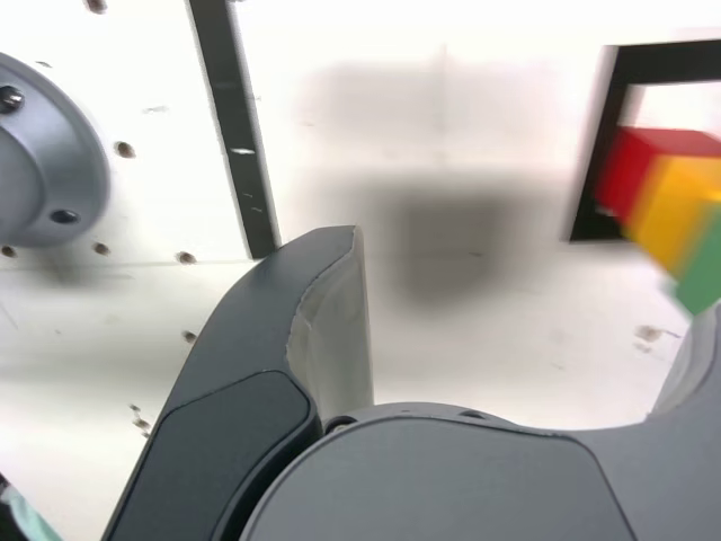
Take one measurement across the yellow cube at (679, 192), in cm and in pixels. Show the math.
Real size ≈ 4.3 cm
Edge pixels: (650, 252), (697, 158)
Size in the image = √((697 - 650)² + (252 - 158)²) = 105 px
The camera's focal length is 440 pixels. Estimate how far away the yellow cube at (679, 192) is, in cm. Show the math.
Distance from the camera = focal length × real size / size in the image = 440 × 4.3 / 105 = 18.0 cm
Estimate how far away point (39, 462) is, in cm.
39.9
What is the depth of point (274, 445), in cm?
6.3
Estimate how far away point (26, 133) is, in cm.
20.6
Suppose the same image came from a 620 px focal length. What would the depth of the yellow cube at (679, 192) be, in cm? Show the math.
Distance from the camera = focal length × real size / size in the image = 620 × 4.3 / 105 = 25.4 cm
